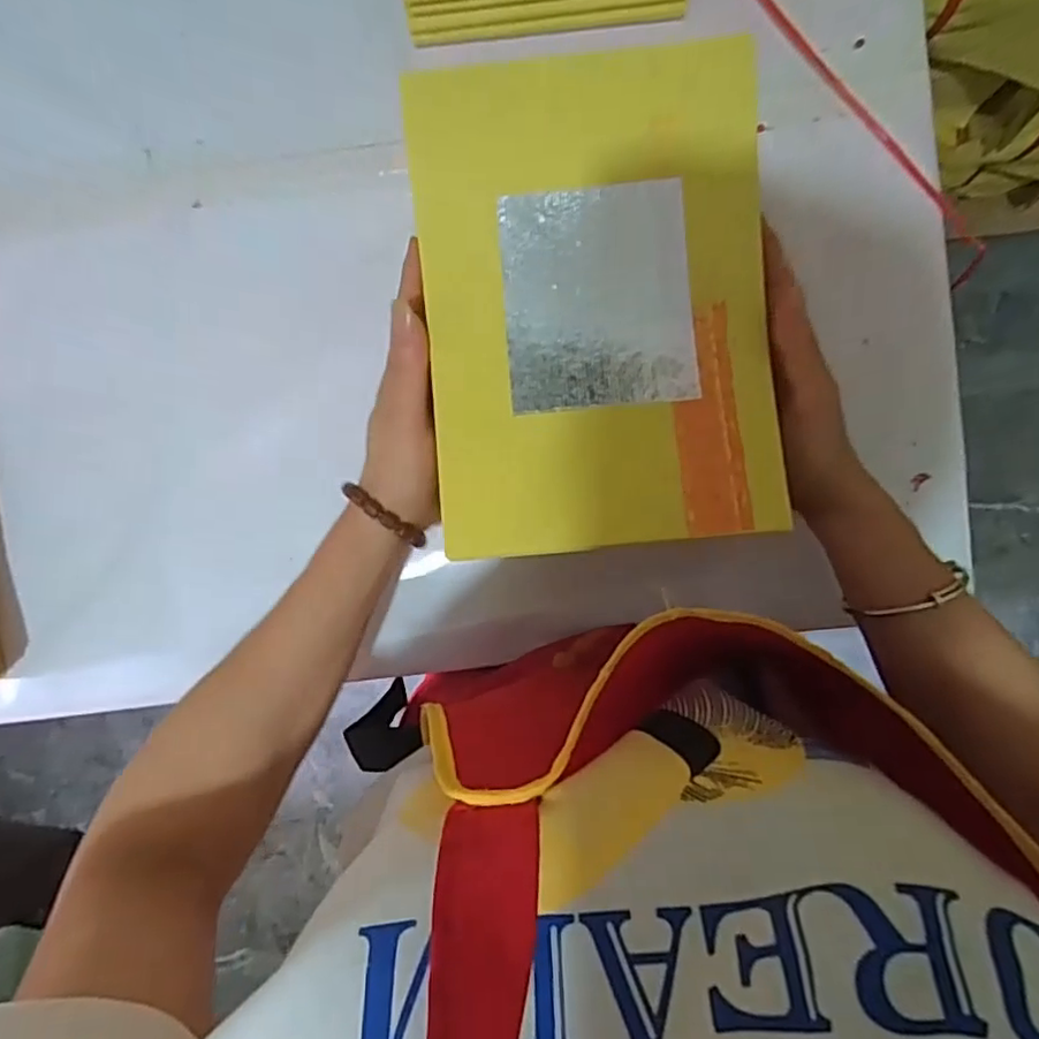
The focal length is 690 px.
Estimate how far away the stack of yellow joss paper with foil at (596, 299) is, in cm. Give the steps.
Edge pixels: (576, 53), (623, 545)
Physical size ~ 23.0 cm
Size in the image = sqrt((623 - 576)**2 + (545 - 53)**2) = 494 px
Distance from the camera = focal length * physical size / size in the image = 690 * 23.0 / 494 = 32.1 cm
